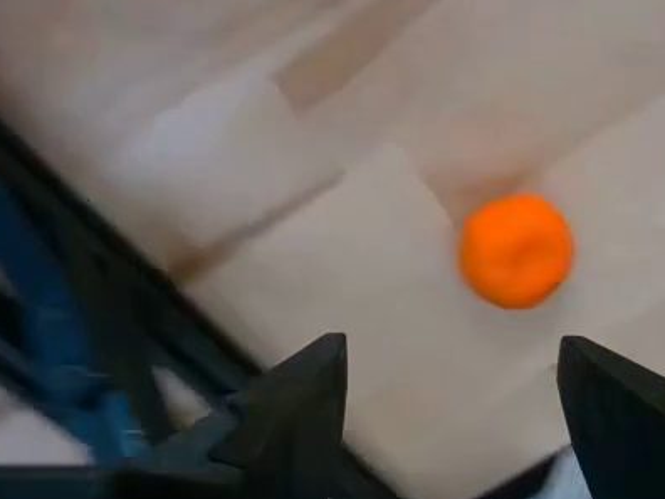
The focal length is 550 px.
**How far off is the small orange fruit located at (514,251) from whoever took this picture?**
194 mm

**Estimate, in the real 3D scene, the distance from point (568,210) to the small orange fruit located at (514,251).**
41 mm

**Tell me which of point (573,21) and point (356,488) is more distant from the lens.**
point (356,488)

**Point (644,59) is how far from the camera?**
188 mm

